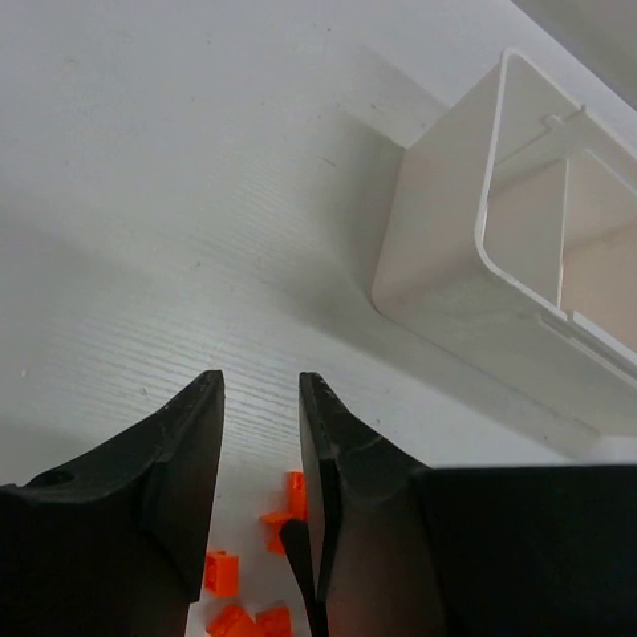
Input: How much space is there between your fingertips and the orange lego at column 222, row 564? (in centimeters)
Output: About 11.1 cm
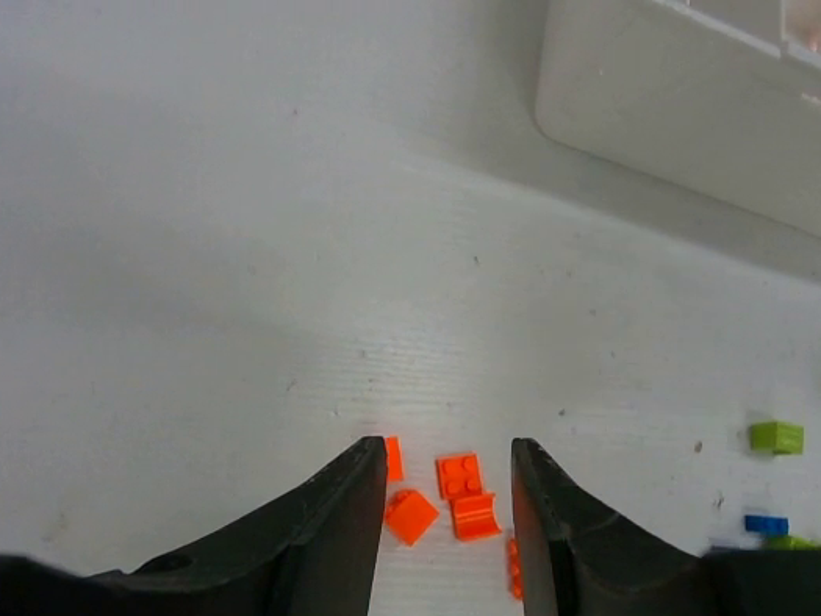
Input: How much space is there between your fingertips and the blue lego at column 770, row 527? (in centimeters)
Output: About 18.9 cm
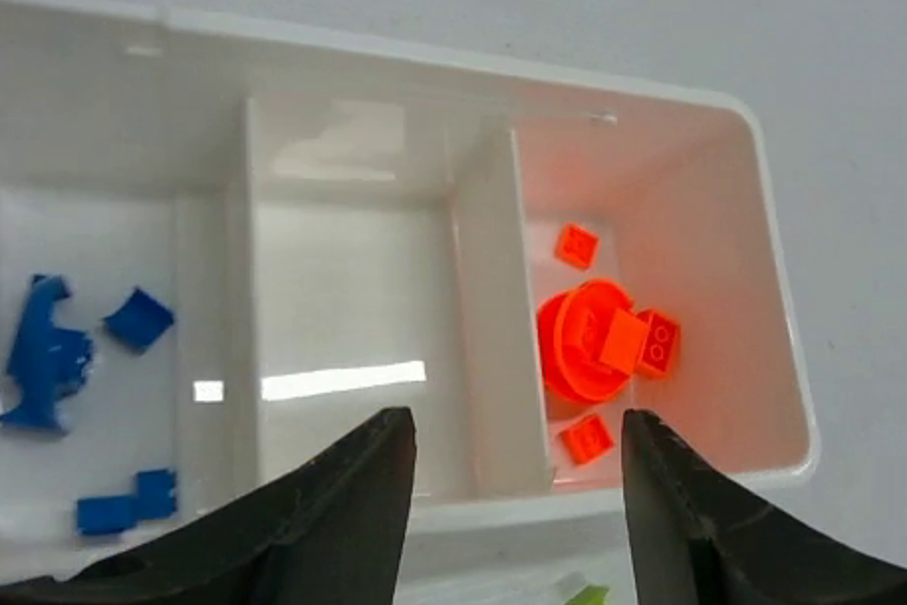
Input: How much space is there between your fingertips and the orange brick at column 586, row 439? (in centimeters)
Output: About 18.2 cm
